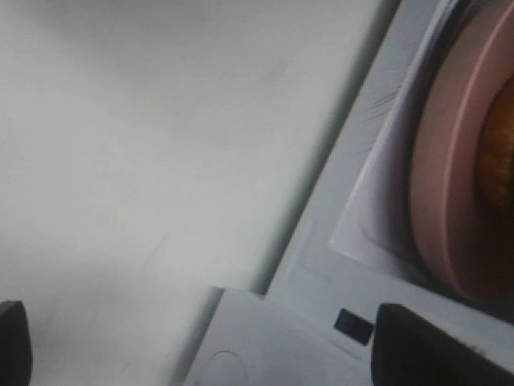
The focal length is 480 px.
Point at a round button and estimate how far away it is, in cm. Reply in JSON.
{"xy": [220, 385], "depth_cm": 27.5}
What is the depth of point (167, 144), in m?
0.25
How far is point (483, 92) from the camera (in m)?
0.32
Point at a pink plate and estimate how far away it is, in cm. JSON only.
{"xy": [465, 243], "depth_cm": 33.5}
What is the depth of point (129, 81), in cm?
23.3
